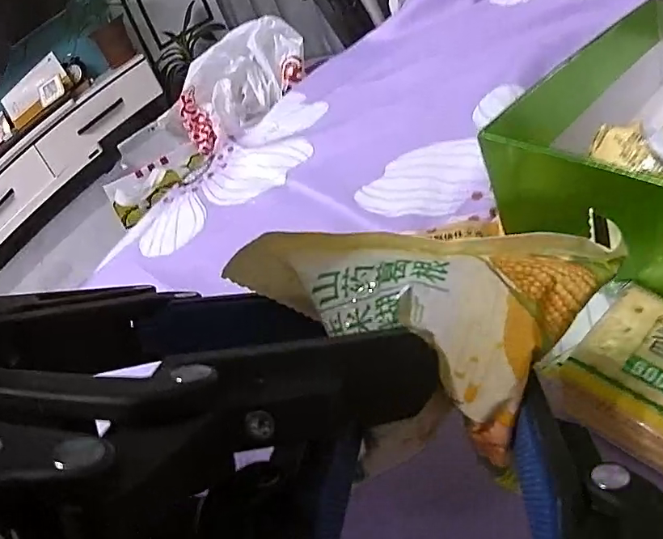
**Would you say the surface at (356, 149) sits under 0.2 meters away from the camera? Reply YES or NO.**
NO

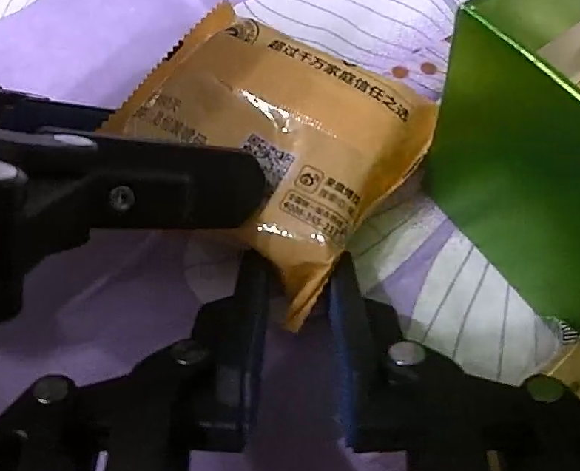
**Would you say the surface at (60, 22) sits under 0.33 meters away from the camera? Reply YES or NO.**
YES

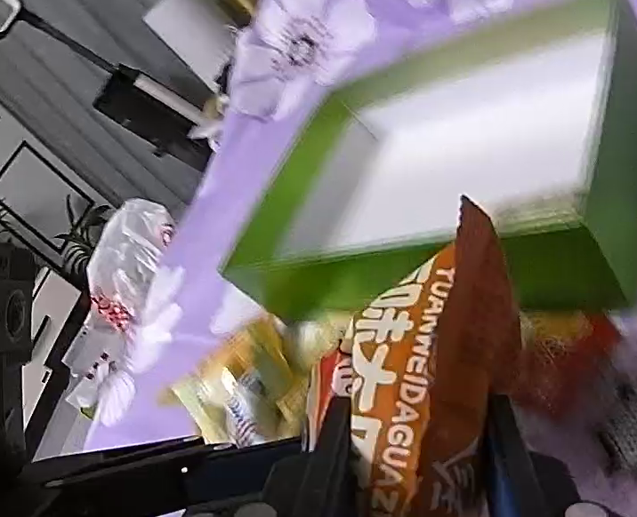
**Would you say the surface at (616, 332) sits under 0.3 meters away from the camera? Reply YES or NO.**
YES

